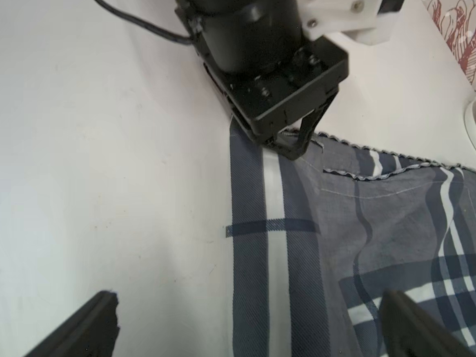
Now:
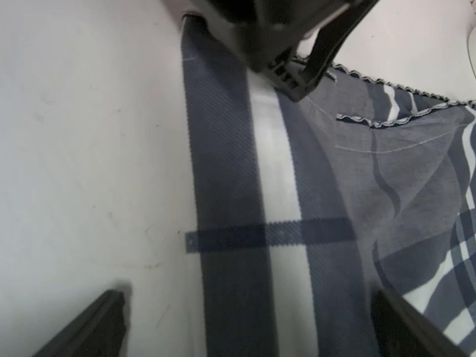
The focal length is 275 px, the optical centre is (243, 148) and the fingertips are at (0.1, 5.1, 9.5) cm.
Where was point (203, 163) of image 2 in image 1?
[236, 189]
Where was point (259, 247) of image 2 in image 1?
[262, 231]
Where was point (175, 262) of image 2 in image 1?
[220, 242]
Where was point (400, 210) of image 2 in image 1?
[373, 238]
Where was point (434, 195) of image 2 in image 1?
[410, 234]
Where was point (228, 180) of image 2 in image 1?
[249, 197]
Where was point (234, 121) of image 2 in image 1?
[254, 167]
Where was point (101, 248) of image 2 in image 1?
[186, 228]
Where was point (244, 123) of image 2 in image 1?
[259, 168]
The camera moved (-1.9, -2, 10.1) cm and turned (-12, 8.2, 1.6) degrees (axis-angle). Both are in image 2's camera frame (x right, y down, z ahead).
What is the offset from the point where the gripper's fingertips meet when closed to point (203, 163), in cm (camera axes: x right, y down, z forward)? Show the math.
In image 1: (236, 189)
Lens distortion: small, but non-square pixels can throw off triangulation
Depth ≈ 11.9 cm
Right of the camera = (x - centre x) · depth / focal length = (203 - 243) · 11.9 / 275 = -1.7 cm
Down from the camera = (y - centre y) · depth / focal length = (163 - 148) · 11.9 / 275 = 0.6 cm
Offset = (right, down, depth) - fingertips = (-1.7, 0.6, 11.9) - (0.1, 5.1, 9.5) = (-1.8, -4.5, 2.4) cm
Between the fingers? no
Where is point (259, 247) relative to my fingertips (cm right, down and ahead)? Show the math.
In image 1: (262, 231)
Lens distortion: small
Without the rotation = (262, 231) rotated by (12, -8.2, -1.6) degrees = (224, 171)
Parallax in y = 171 - 247 = -76 px
Pixels from centre = 171 - 148 = 23 px
Depth = (focal length · move down - pixels from centre · move ahead) / parallax = (275 · (-2) - 23 · 10.1) / (-76) = (-550 - 232.3) / (-76) = -782.3 / (-76) = 10.3 cm
Right of the camera ≈ 0.6 cm
Down from the camera ≈ 3.4 cm
Offset = (right, down, depth) - fingertips = (0.6, 3.4, 10.3) - (0.1, 5.1, 9.5) = (0.5, -1.7, 0.8) cm
Between the fingers? maybe
